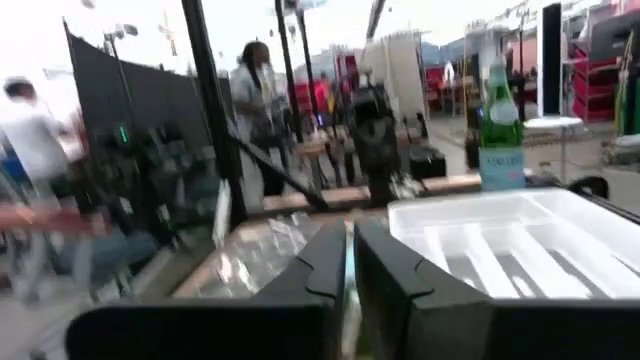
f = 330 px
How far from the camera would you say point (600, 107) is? Close to 316.4 cm.
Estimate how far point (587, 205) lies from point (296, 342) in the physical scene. 61.1 cm
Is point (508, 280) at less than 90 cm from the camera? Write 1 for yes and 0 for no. 1
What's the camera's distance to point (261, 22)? Close to 307.1 cm.
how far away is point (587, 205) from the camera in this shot 48.5 cm.
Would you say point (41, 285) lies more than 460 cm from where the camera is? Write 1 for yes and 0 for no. 0
